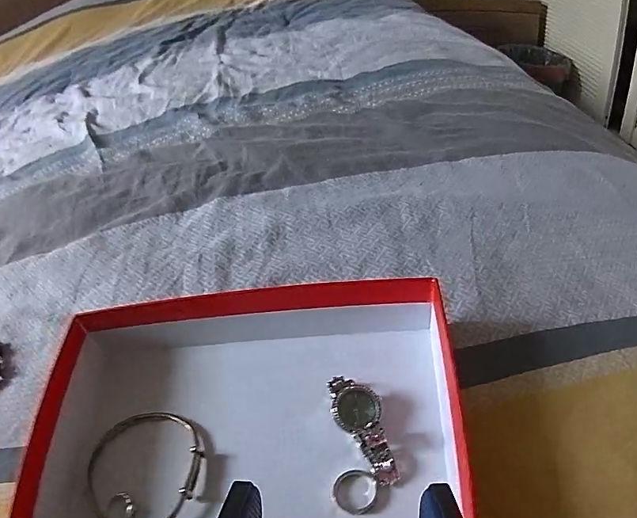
- Report the depth value at point <631, 102>.
- Approximately 1118 mm
- Could you estimate how far point <20, 124> is from the camera?
- Approximately 725 mm
- Could you work out the distance between point <600, 121> and point <470, 22>?
- Approximately 507 mm
- I want to know how far point <49, 1> is from the camera.
- Approximately 1390 mm
